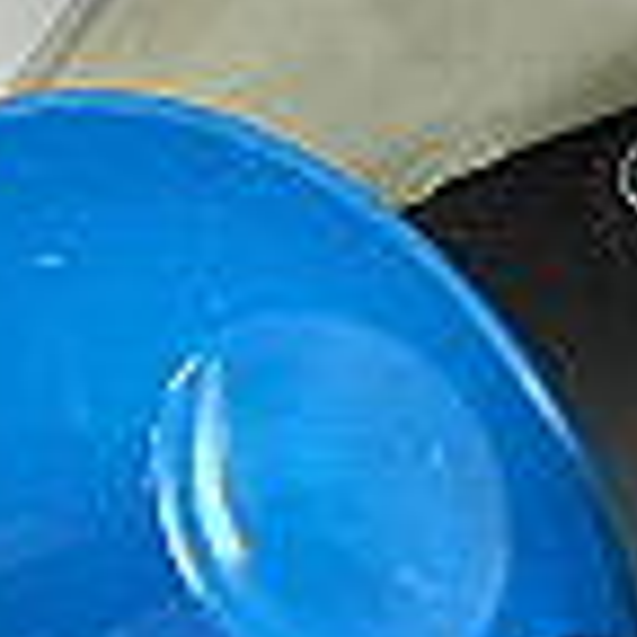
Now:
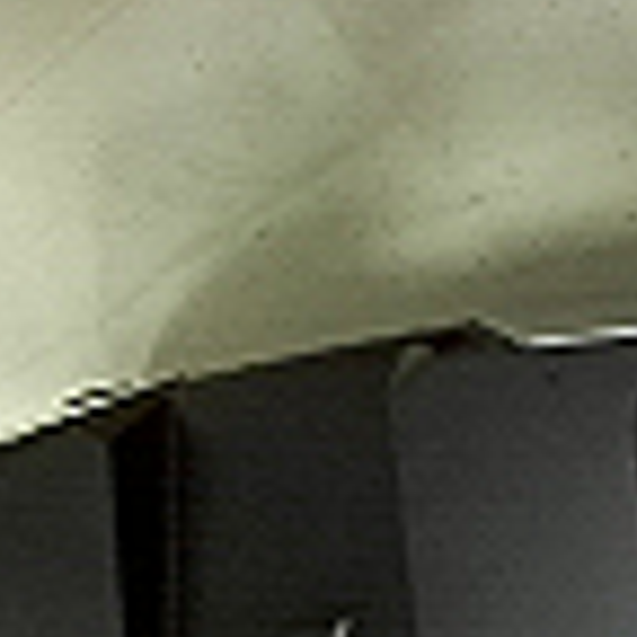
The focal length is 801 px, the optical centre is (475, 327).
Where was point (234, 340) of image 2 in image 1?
hidden
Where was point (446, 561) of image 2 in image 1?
hidden
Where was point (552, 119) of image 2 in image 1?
[554, 38]
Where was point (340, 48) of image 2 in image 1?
[381, 17]
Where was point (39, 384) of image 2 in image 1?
hidden
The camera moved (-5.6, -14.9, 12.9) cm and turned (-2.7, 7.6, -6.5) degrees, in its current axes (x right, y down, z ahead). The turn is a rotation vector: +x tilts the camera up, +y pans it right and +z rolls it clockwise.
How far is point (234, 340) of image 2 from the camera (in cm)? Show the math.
In image 1: hidden, so can't triangulate
Depth by eye ≈ 77.6 cm
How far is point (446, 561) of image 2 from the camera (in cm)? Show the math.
In image 1: hidden, so can't triangulate
Depth by eye ≈ 39.3 cm
